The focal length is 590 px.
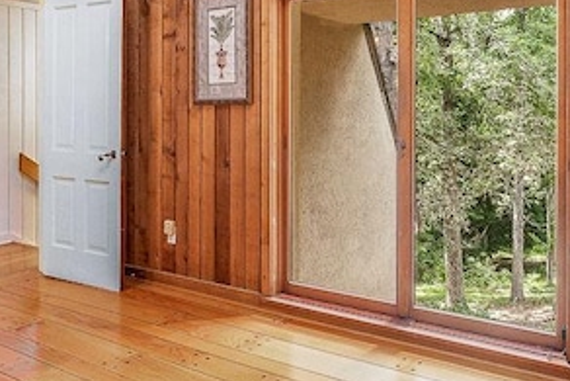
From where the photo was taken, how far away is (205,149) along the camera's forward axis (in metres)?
3.93

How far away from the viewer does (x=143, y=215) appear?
4.41 m

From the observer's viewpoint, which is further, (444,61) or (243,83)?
(243,83)

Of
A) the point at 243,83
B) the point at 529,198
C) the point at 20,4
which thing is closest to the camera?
the point at 529,198

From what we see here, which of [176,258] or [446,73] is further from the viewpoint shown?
[176,258]

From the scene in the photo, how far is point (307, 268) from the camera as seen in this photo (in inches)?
148

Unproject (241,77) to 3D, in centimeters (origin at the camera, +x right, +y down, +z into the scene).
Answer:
(-26, -71, 365)

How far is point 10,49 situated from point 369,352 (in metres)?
4.50

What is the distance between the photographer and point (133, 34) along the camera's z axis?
426 cm

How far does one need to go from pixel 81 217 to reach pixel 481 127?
2.90 metres

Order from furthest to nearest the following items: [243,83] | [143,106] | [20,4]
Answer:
[20,4], [143,106], [243,83]

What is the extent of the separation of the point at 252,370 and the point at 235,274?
102 cm

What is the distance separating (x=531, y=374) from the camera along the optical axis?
268 cm

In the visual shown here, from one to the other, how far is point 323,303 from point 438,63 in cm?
153

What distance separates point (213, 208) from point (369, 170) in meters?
1.05

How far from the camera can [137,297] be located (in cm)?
408

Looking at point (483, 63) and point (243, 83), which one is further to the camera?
point (243, 83)

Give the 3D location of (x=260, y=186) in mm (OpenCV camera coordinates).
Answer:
(-133, -36, 3658)

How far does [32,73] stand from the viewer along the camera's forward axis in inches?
229

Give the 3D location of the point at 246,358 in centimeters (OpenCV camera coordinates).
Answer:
(-17, 81, 305)

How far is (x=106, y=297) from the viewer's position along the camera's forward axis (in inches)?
162

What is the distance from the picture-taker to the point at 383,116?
11.3 feet

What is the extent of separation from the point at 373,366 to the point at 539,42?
1.76m
